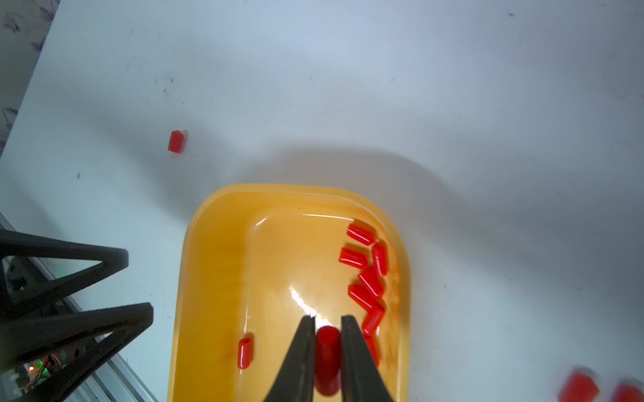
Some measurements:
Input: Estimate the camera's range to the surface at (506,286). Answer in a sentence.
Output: The image puts the surface at (506,286) at a depth of 0.16 m.
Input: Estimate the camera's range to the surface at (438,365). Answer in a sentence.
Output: The image puts the surface at (438,365) at a depth of 0.17 m.
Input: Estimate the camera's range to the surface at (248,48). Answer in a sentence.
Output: The image puts the surface at (248,48) at a depth of 0.24 m.
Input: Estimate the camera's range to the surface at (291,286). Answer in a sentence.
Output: The image puts the surface at (291,286) at a depth of 0.21 m.
